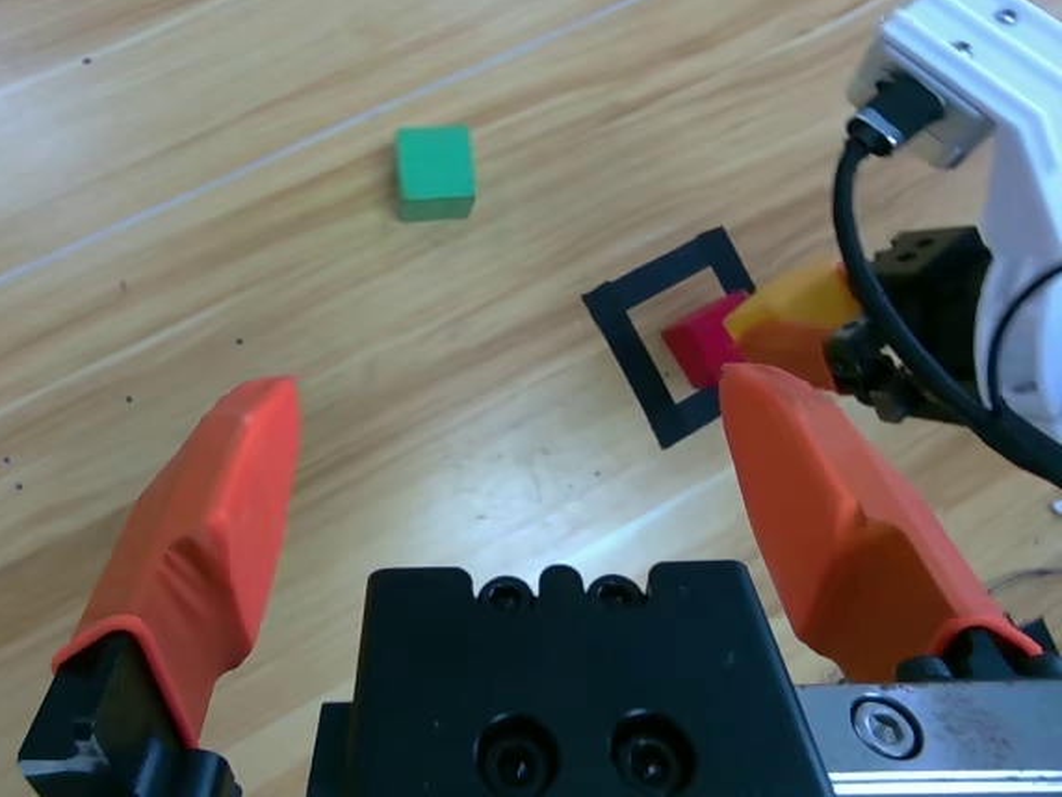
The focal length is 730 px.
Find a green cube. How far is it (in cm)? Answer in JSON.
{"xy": [433, 171], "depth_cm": 39.2}
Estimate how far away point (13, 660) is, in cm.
37.6
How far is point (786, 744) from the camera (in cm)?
6.2
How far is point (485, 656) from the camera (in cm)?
7.1
